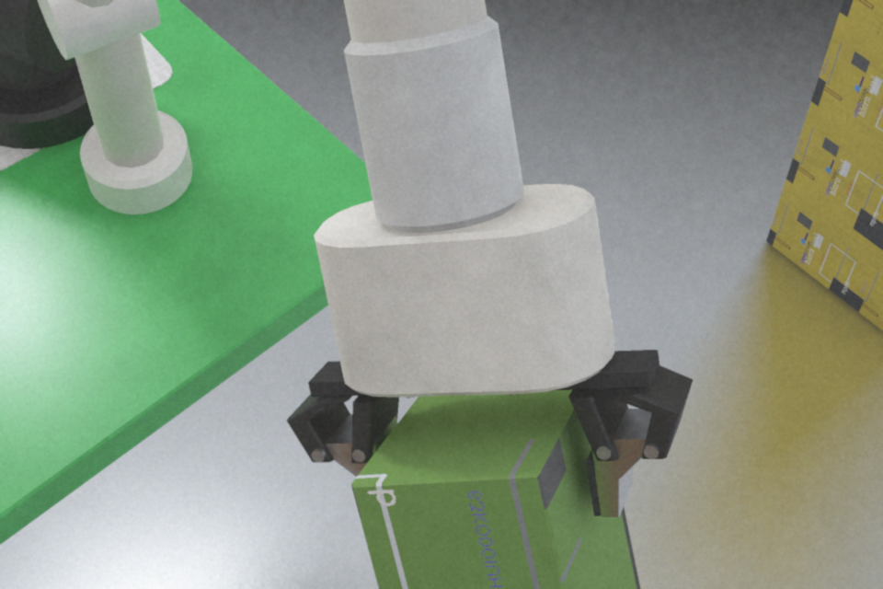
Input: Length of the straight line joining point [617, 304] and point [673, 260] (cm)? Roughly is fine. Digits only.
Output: 12
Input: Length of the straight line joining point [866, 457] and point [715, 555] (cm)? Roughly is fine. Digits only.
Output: 26
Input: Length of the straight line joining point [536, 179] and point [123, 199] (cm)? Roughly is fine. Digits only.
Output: 127
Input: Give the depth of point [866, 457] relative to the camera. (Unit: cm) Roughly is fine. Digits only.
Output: 191
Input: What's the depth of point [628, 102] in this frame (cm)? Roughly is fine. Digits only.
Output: 226
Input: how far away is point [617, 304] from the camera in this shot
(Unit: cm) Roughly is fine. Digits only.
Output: 205
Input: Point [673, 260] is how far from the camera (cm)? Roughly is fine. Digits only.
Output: 209
